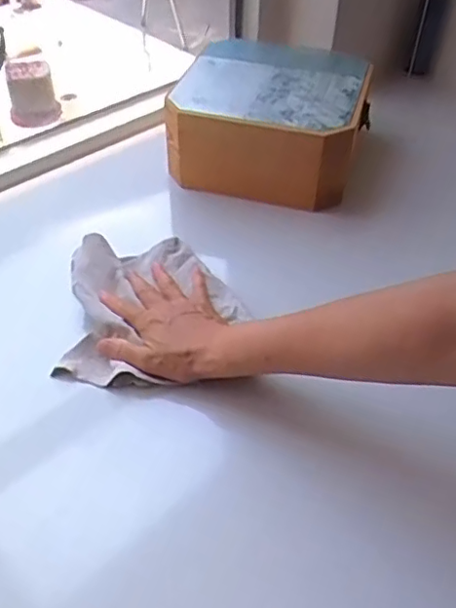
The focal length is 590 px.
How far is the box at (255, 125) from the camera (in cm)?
79.7
